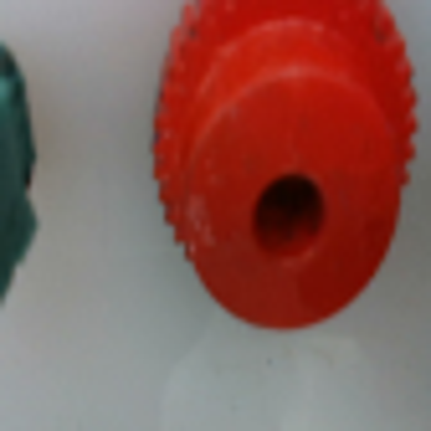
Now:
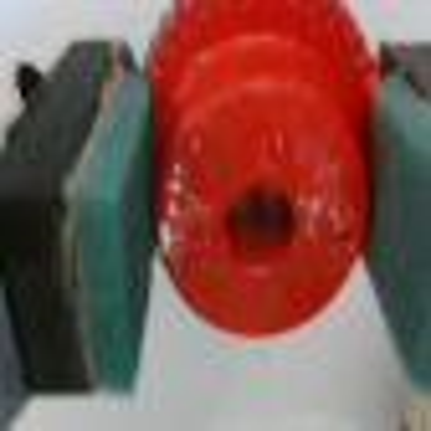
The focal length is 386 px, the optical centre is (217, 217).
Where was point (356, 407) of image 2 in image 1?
out of view
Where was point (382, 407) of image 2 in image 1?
out of view
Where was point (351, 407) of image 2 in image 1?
out of view
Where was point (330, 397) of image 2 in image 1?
out of view
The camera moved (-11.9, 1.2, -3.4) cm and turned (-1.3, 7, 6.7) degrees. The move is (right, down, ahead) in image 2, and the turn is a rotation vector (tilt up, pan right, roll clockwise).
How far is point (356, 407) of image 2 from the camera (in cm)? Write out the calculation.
In image 1: out of view, so can't triangulate
Depth by eye ≈ 32.6 cm
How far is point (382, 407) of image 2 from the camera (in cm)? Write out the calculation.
In image 1: out of view, so can't triangulate
Depth by eye ≈ 32.8 cm
